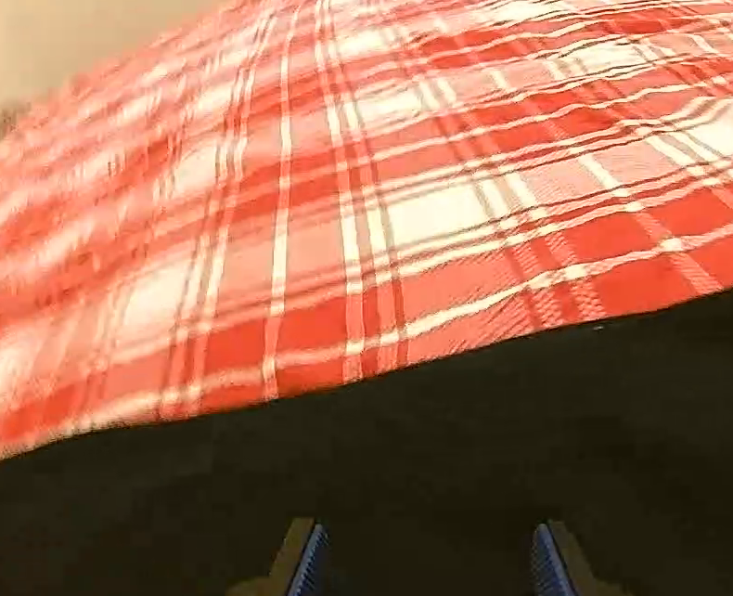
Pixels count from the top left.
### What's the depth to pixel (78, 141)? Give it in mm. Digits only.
738

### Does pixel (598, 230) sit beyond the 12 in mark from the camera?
no

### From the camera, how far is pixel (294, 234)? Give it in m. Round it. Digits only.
0.32

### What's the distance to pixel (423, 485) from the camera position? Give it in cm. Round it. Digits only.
15

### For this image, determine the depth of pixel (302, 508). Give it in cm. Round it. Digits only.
16

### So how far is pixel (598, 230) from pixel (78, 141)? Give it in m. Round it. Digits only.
0.76

